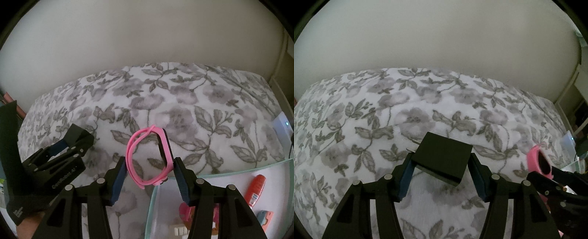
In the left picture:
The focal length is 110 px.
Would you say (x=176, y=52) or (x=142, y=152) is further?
(x=176, y=52)

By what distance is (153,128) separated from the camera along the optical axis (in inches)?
4.73

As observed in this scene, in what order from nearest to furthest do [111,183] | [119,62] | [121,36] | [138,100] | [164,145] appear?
[111,183] → [164,145] → [138,100] → [121,36] → [119,62]

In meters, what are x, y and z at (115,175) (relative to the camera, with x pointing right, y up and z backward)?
(-0.027, -0.037, -0.084)

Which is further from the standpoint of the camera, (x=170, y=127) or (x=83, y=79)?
(x=83, y=79)

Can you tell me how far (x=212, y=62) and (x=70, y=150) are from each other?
0.422m

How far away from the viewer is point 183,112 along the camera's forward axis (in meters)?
0.190

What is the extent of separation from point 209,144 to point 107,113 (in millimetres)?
203

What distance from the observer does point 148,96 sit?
0.231 metres

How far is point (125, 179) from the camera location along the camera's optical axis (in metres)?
0.161

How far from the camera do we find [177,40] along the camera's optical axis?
0.245 meters

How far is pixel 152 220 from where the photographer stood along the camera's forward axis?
116 mm

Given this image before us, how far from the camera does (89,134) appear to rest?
6.74 inches

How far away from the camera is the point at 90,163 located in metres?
0.183

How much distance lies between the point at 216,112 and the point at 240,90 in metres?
0.124

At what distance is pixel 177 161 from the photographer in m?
0.104

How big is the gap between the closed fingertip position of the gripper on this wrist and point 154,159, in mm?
40

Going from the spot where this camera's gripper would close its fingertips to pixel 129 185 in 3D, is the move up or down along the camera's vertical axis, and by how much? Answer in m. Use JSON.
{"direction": "down", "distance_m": 0.049}

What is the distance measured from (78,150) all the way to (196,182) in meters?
0.160

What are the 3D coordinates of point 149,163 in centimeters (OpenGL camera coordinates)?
(0.1, -5.2, -16.6)

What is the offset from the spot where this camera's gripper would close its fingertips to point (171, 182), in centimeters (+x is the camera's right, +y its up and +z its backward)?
(3.0, -3.7, -1.5)

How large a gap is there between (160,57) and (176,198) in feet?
1.194

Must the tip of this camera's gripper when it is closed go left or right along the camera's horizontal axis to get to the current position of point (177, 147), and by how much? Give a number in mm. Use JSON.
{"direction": "right", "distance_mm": 43}

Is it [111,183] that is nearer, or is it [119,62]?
[111,183]

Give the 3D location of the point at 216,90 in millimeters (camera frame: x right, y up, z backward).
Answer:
(151, 86, -209)

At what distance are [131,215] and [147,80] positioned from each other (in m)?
0.280

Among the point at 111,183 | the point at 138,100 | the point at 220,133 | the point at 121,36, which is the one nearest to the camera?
the point at 111,183
